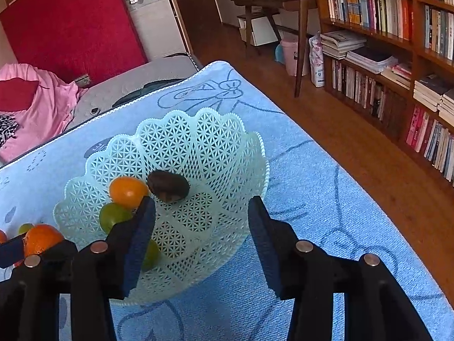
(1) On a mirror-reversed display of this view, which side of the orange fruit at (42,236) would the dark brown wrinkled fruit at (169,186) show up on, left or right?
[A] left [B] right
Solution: [A]
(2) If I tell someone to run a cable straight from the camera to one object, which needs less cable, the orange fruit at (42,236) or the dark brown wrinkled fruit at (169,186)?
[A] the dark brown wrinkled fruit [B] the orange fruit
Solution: [B]
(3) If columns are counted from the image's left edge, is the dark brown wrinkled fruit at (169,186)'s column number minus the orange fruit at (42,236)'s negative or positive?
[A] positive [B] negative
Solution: [A]
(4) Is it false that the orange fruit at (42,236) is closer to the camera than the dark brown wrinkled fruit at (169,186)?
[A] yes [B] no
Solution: [B]
